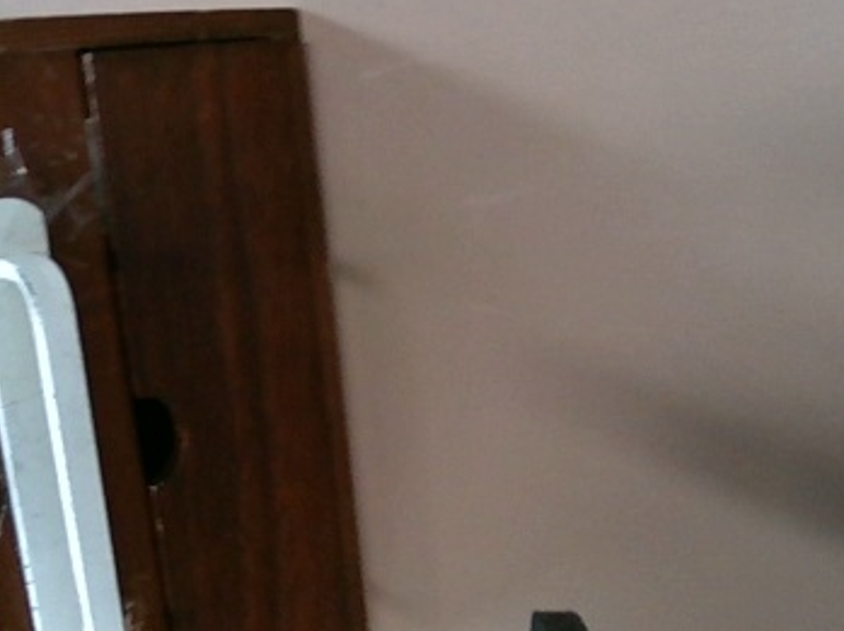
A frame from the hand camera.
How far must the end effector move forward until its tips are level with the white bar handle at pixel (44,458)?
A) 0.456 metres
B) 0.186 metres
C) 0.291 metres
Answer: B)
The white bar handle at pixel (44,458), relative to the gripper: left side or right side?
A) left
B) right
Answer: A)
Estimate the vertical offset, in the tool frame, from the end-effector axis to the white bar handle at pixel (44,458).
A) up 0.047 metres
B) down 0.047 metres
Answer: B)
